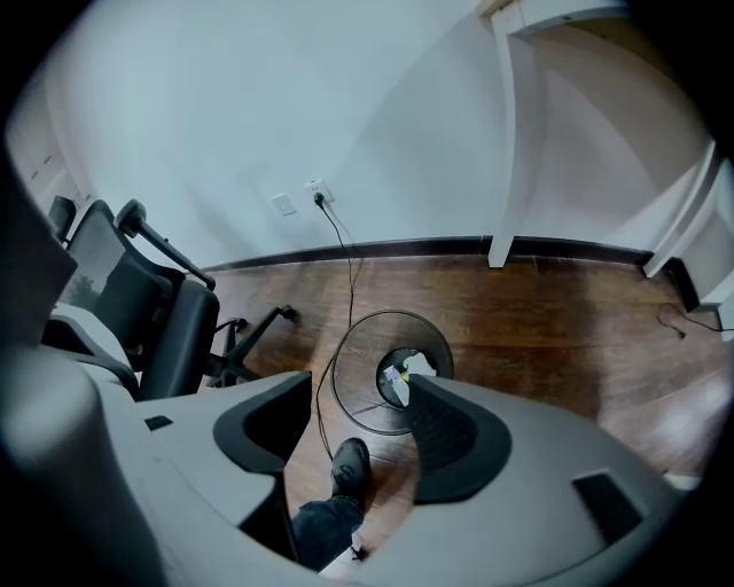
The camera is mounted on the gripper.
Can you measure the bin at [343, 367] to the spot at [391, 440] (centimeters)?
29.0 cm
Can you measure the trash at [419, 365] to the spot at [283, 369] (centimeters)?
56.3 cm
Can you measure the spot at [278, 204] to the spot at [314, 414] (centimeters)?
83.8 cm
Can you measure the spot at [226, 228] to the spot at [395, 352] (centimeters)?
115.6 cm
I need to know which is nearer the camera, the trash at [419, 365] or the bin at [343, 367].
the trash
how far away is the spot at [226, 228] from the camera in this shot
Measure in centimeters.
85.9 cm
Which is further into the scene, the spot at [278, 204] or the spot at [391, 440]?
the spot at [278, 204]
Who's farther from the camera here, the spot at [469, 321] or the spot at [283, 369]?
the spot at [283, 369]
